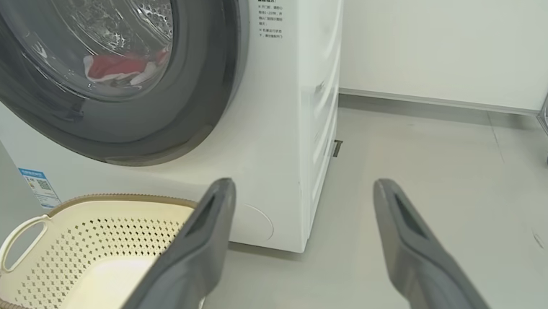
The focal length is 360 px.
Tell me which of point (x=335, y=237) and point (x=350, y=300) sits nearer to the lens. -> point (x=350, y=300)
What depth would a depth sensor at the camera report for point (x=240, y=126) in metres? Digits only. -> 0.540
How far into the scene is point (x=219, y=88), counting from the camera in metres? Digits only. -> 0.458
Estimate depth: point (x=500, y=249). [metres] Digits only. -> 0.703
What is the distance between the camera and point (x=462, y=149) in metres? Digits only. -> 1.013
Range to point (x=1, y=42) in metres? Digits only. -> 0.560
